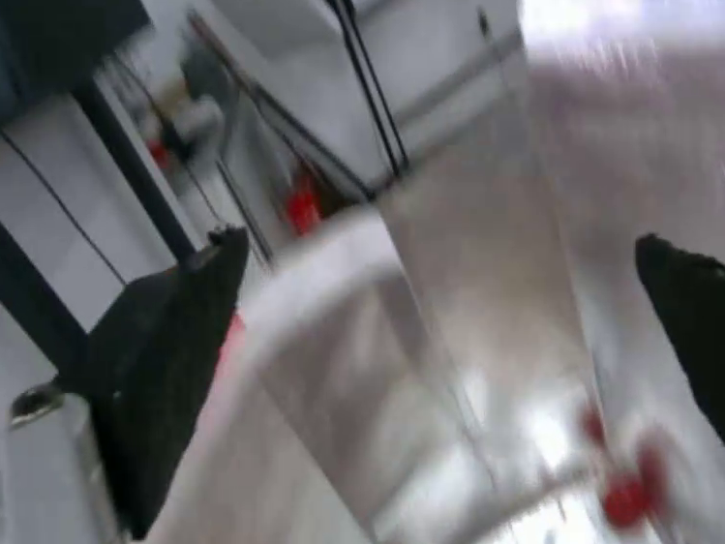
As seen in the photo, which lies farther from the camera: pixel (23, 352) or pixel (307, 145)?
Pixel (307, 145).

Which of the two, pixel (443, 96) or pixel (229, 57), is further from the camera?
Pixel (443, 96).

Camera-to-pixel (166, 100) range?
7 feet.

